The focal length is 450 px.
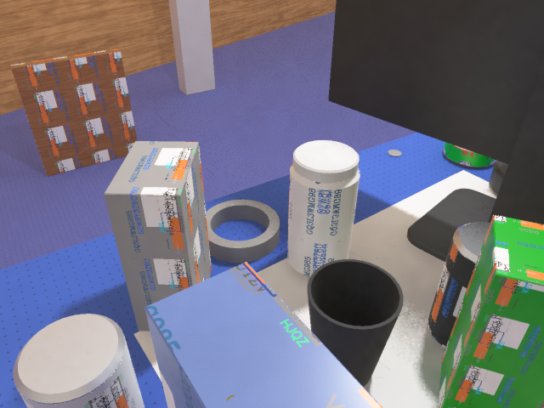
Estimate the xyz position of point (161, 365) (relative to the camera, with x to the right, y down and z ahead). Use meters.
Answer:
(-0.061, 0.090, 0.250)

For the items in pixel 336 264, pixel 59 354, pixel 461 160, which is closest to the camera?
pixel 59 354

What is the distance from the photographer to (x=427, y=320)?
1.542 feet

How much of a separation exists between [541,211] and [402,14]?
280 mm

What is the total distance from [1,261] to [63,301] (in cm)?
133.7

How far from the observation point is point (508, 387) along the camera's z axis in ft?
1.094

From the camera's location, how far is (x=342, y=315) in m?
0.434

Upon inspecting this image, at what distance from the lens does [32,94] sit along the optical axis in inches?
73.78

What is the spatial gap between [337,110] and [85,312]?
7.911 ft

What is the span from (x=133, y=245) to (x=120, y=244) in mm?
12

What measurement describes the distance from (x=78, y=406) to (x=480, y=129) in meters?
0.497

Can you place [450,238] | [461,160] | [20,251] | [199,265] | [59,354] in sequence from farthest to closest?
[20,251] > [461,160] > [450,238] > [199,265] > [59,354]

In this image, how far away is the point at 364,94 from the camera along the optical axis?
63.2 centimetres

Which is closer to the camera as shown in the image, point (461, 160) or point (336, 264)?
point (336, 264)

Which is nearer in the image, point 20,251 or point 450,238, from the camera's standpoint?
point 450,238

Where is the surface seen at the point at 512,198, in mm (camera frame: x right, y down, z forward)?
(275, -6, 513)

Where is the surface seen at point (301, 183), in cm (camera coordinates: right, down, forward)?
(3.0, -2.1, 46.0)

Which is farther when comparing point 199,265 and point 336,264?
point 199,265

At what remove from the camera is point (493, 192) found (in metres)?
0.680

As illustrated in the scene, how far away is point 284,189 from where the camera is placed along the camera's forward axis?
68.4 cm

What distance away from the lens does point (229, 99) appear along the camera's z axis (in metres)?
2.843

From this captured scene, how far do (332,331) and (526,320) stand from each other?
13.6 cm

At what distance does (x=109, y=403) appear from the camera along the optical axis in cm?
31.2
